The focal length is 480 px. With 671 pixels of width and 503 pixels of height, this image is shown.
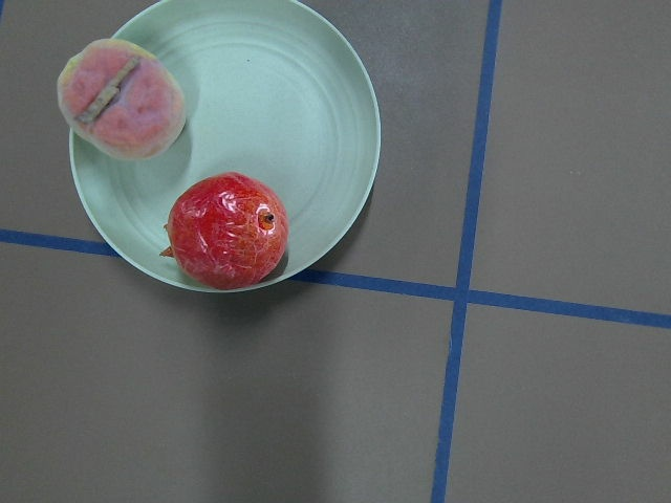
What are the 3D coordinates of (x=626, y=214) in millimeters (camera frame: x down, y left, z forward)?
(-28, -227, 377)

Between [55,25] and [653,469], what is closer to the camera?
[653,469]

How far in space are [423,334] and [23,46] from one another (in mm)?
401

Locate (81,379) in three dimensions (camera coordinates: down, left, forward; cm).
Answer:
(10.2, 19.9, 37.7)

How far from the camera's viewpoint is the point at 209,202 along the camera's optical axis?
0.308 meters

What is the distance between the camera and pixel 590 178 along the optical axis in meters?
0.380

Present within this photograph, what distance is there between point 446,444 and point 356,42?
32.4cm

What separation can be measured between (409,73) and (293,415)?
285 millimetres

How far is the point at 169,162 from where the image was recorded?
382mm

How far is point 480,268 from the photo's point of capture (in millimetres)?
377

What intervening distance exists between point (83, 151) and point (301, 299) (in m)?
0.197

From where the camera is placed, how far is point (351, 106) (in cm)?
37.1

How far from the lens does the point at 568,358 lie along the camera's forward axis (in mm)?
371

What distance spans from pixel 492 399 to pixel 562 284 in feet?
0.342

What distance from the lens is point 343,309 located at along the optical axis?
377mm

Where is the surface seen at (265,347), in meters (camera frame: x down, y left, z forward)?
(0.076, 0.054, 0.376)

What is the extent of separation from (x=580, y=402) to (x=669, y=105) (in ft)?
0.804

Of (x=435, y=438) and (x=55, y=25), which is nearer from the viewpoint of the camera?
(x=435, y=438)

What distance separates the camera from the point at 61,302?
0.382 m

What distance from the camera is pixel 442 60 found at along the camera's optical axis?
1.275 feet
